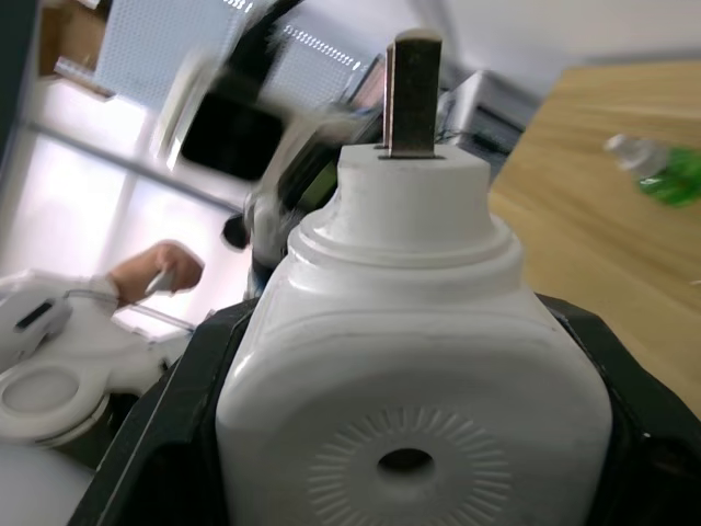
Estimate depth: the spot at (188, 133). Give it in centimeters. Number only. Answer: 18.7
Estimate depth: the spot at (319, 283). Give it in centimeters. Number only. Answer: 6.5
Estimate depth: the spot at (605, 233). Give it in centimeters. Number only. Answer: 37.9
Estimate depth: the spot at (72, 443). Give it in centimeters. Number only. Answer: 24.7
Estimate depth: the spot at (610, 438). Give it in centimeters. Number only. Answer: 6.0
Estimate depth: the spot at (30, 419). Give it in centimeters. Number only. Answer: 24.0
